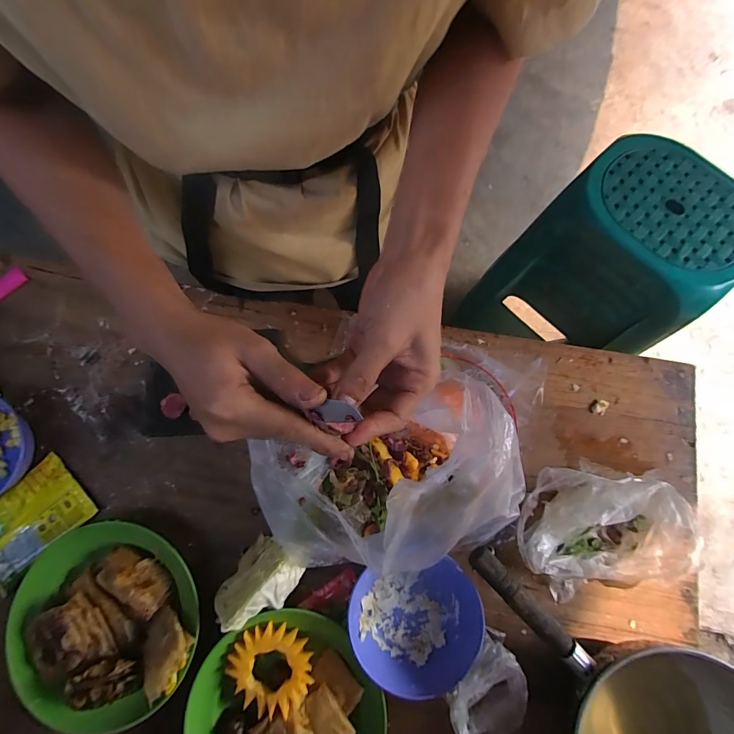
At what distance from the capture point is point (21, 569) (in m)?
0.483

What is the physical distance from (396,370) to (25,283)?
0.639m

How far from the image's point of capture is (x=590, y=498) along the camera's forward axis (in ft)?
1.479

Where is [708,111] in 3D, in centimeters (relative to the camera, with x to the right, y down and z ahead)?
(169.9, -127.1, 188.8)

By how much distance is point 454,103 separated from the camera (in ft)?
0.925

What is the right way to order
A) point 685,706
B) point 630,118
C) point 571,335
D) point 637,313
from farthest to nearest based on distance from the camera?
point 630,118 → point 571,335 → point 637,313 → point 685,706

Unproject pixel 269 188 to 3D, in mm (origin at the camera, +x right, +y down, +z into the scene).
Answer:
(-88, -161, 341)

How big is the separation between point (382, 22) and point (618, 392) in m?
0.511

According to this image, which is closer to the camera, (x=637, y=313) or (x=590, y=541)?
(x=590, y=541)

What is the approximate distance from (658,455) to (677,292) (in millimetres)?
281

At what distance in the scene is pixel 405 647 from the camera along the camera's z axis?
1.509 feet

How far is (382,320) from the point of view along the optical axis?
24.0 cm

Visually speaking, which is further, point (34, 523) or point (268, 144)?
point (34, 523)

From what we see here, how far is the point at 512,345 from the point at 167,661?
56.4cm

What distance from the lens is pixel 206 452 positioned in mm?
517

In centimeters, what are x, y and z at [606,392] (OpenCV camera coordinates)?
(33.0, 3.4, 52.1)

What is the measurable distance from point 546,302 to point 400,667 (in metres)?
0.765

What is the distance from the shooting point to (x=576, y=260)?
721 millimetres

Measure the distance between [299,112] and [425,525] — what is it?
0.313 m

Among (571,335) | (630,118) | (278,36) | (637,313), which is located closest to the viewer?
(278,36)

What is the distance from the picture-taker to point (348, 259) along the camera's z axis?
454 mm

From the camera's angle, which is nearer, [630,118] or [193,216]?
[193,216]

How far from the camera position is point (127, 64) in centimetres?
20.3
